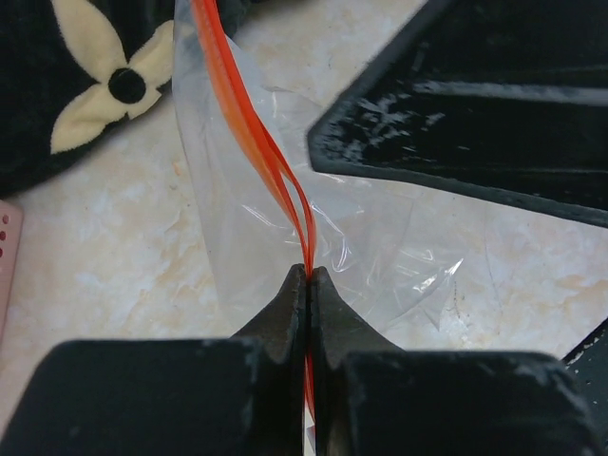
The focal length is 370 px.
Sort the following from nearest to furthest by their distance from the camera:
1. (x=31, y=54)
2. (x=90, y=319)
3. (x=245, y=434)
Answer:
1. (x=245, y=434)
2. (x=31, y=54)
3. (x=90, y=319)

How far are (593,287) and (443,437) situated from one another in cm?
40.1

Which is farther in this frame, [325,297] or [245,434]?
[325,297]

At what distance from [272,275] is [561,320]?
264 mm

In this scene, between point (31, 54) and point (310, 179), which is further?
point (310, 179)

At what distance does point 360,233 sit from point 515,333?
6.45 inches

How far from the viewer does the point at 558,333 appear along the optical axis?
12.93 inches

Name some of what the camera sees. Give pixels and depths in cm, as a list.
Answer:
- pale table (114, 247): 33.8 cm
- zipper (249, 133): 14.4 cm
- zip-top bag (389, 237): 34.6 cm

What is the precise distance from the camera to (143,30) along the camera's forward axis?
0.30m

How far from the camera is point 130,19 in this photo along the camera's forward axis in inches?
11.46

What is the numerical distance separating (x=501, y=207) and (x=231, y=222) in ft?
0.85

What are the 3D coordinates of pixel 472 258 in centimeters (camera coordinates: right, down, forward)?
(15.2, 2.8, 34.3)

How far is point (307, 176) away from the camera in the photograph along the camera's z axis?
0.36 m

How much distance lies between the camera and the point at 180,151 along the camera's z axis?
36.3cm

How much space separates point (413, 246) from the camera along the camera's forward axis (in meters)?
0.34

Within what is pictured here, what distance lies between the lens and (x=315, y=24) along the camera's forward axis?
1.324ft

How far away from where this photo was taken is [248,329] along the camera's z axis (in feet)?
0.28

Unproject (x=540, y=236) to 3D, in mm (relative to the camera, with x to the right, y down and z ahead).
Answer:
(220, 7, 350)
